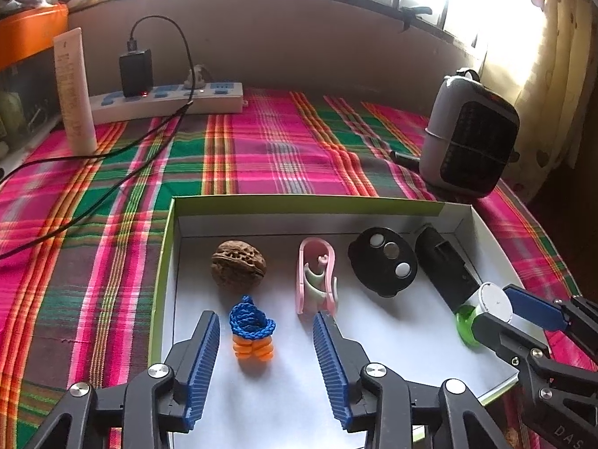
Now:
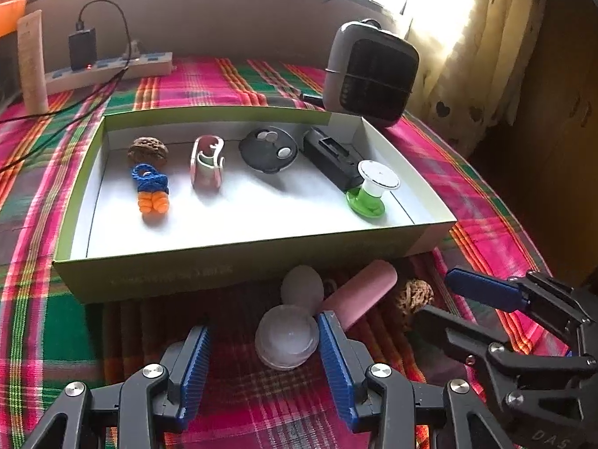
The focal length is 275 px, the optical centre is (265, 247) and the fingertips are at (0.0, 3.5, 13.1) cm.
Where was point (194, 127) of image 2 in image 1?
[293, 219]
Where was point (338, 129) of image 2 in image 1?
[445, 218]
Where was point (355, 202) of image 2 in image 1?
[463, 327]
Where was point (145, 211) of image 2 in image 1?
[243, 357]
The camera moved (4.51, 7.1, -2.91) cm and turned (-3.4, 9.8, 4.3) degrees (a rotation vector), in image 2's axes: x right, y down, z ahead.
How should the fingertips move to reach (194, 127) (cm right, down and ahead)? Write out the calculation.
Match in image 1: (293, 219)
Lens distortion: too large to triangulate
Depth by eye: about 20.8 cm
Right of the camera: about -6.0 cm
Down from the camera: about -10.0 cm
Offset = (right, down, depth) - fingertips = (-6.0, -10.0, 20.8) - (0.0, 3.5, 13.1) = (-6.0, -13.5, 7.7) cm
If I closed now, would that point be between the fingertips? no
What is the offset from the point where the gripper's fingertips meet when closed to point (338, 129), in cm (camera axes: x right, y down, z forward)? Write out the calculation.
Match in image 1: (445, 218)
Lens distortion: too large to triangulate
Depth by eye: about 24.9 cm
Right of the camera: about 7.2 cm
Down from the camera: about -11.8 cm
Offset = (right, down, depth) - fingertips = (7.2, -11.8, 24.9) - (0.0, 3.5, 13.1) = (7.2, -15.3, 11.8) cm
If I closed now, would that point be between the fingertips? no
